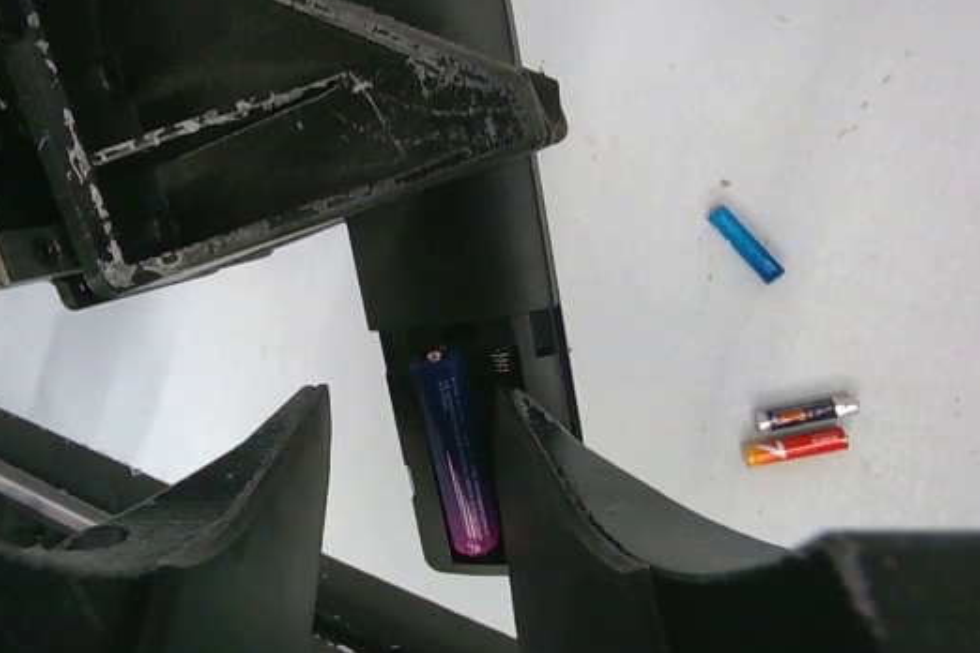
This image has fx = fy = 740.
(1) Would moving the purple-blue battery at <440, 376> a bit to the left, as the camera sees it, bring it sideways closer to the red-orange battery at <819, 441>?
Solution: no
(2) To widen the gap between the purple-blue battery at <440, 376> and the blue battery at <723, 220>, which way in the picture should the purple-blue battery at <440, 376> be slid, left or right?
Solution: left
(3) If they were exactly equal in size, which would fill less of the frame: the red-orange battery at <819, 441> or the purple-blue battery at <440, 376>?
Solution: the red-orange battery
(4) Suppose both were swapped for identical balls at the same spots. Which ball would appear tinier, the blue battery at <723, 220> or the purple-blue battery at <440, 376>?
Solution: the blue battery
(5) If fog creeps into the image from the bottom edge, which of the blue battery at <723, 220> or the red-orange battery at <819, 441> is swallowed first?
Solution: the red-orange battery
